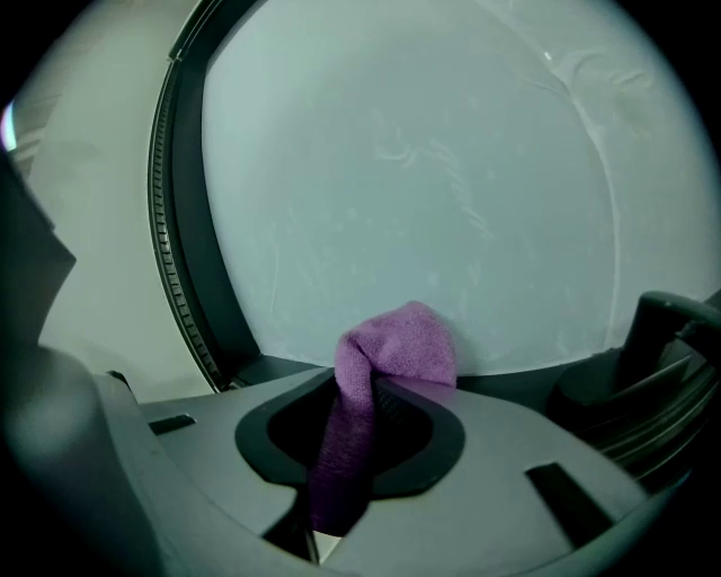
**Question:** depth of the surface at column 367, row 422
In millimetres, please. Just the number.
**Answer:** 83

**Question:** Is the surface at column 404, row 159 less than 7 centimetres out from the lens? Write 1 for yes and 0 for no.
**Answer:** 0

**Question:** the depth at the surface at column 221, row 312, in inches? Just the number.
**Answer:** 8.3

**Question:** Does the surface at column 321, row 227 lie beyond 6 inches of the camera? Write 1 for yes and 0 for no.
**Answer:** 0

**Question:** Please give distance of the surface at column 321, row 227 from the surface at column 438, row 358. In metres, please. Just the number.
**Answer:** 0.120

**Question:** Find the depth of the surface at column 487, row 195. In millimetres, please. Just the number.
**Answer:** 71

